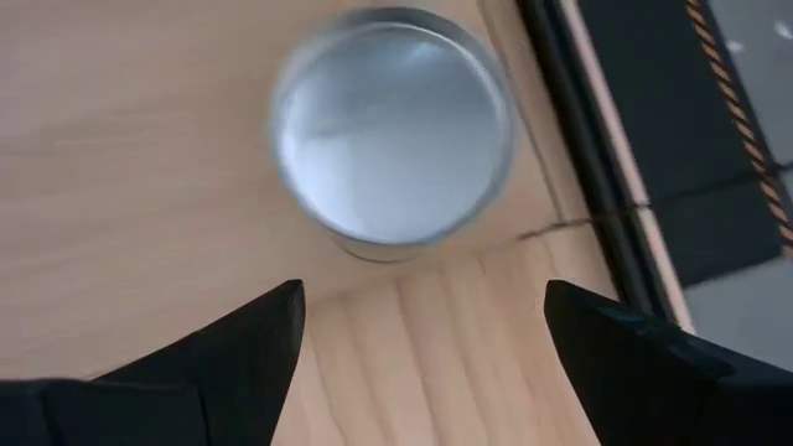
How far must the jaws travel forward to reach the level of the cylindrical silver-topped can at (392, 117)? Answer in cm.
1.9 centimeters.
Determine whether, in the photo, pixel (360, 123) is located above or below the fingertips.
Above.
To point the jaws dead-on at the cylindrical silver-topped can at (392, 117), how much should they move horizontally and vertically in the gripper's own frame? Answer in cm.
1.1 centimeters to the left; 4.5 centimeters up.
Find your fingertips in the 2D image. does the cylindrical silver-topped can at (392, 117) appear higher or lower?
Higher.
